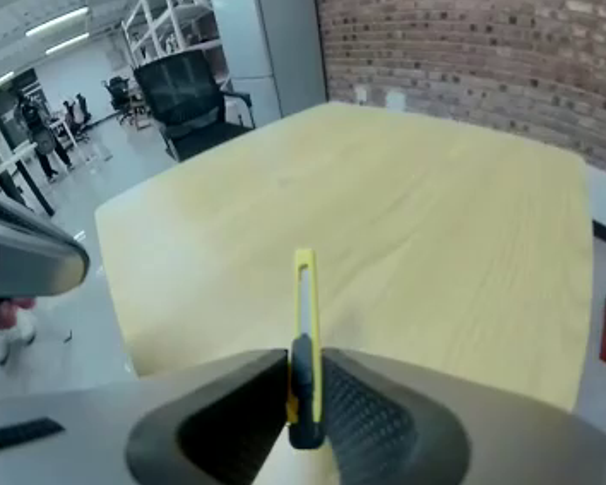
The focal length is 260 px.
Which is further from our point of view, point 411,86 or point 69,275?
point 411,86

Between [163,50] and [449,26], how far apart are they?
3037 mm

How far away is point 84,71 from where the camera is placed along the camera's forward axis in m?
3.614

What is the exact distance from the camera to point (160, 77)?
1.220 meters

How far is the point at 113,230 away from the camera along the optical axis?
12.52 inches

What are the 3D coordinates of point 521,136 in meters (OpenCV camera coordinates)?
(1.156, -0.539, 1.049)

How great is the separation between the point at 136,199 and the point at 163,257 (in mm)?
179

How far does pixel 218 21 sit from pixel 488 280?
2.075 m

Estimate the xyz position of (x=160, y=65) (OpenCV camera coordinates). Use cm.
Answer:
(-84.3, -100.8, 119.9)

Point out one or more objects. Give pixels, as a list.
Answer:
- utility knife [305,333]

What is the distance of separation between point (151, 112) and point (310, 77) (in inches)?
43.26

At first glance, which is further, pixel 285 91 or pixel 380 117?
pixel 285 91

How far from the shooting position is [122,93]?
401.9 centimetres

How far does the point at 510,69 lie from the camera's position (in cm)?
89.1

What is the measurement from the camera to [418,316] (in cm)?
17.5

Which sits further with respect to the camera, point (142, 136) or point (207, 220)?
point (142, 136)

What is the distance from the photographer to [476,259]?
0.649ft

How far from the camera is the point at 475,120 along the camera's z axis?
1.197 meters
